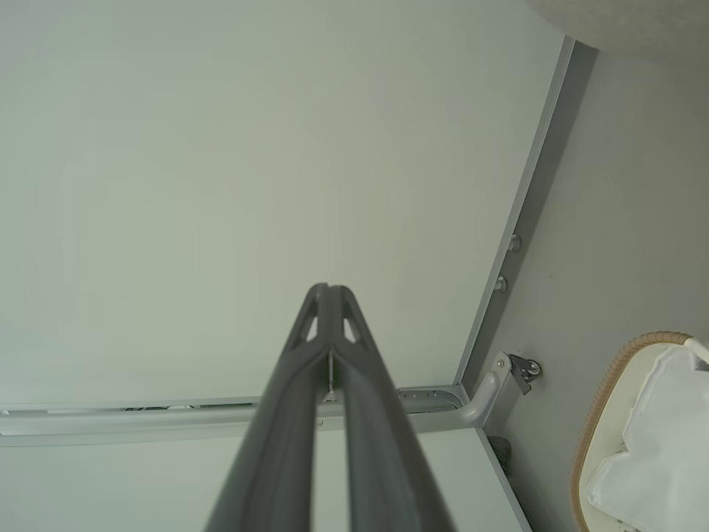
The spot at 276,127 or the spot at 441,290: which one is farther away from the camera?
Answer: The spot at 441,290
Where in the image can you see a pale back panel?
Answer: 141,185
